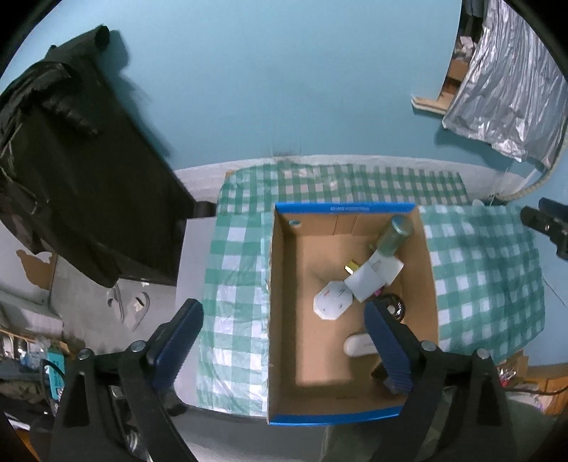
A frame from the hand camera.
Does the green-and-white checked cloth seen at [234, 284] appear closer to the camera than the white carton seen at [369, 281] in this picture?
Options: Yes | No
No
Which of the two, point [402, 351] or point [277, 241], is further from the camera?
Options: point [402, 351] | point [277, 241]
point [277, 241]
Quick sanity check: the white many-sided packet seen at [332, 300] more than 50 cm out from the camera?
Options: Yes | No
No
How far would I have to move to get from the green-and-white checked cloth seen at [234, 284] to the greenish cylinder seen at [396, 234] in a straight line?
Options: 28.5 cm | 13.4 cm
28.5 cm
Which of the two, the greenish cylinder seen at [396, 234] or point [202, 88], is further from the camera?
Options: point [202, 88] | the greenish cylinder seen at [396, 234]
point [202, 88]
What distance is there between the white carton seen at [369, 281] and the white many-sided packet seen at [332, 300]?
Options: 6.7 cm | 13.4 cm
6.7 cm
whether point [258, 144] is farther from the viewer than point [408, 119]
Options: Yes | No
Yes
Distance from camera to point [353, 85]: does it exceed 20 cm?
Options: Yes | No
Yes
